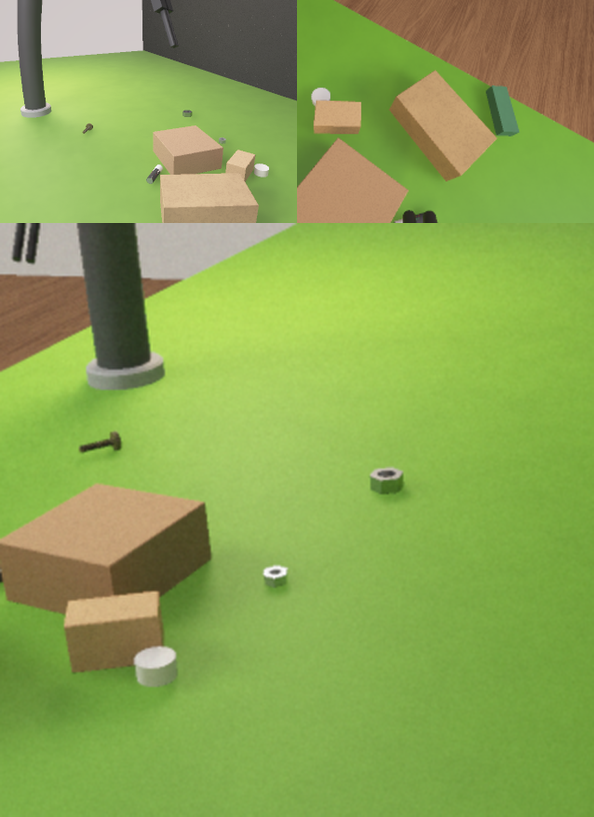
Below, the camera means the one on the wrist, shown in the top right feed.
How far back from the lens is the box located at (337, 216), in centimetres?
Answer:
About 29.0 cm
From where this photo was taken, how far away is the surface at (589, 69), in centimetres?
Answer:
About 216.7 cm
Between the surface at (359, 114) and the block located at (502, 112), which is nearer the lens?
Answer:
The surface at (359, 114)
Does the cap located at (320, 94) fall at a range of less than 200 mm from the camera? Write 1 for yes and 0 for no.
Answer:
0
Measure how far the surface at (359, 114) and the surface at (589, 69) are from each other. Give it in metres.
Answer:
About 2.187 m
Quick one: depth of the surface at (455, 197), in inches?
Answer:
About 15.9 in
